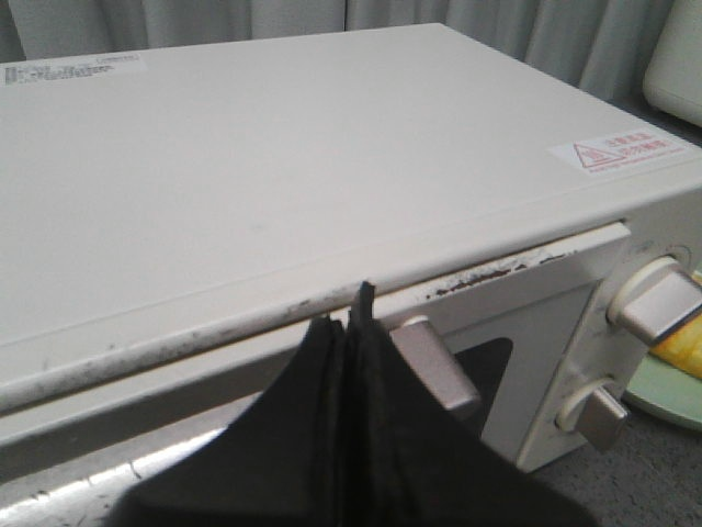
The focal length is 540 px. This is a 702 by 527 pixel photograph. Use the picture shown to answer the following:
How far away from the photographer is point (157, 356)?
117 millimetres

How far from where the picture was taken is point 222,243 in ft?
0.500

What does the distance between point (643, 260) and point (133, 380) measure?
19.2 centimetres

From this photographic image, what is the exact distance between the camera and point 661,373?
357 mm

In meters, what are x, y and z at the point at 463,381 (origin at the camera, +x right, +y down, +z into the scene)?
(0.027, 0.035, 0.132)

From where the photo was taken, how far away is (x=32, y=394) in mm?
109

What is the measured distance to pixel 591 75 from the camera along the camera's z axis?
746 mm

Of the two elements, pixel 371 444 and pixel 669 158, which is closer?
pixel 371 444

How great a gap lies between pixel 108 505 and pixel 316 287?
2.49 inches

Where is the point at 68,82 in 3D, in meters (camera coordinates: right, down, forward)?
(-0.136, -0.075, 0.260)

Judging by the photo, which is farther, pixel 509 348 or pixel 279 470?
pixel 509 348

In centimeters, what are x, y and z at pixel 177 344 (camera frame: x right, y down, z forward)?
(-3.9, 2.3, 11.9)

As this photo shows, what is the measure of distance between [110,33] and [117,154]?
334 millimetres

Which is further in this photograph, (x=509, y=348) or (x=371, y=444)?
(x=509, y=348)

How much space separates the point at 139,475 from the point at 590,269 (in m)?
0.152

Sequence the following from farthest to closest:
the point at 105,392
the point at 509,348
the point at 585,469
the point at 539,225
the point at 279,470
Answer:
the point at 585,469, the point at 509,348, the point at 539,225, the point at 105,392, the point at 279,470

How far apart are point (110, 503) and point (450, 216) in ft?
0.388

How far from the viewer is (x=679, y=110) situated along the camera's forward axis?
695mm

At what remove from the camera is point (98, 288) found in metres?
0.133

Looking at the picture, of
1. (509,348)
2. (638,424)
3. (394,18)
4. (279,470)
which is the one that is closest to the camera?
(279,470)

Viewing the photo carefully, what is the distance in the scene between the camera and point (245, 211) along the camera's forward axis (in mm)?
169

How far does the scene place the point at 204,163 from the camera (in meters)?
0.196

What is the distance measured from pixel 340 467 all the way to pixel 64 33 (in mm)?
468
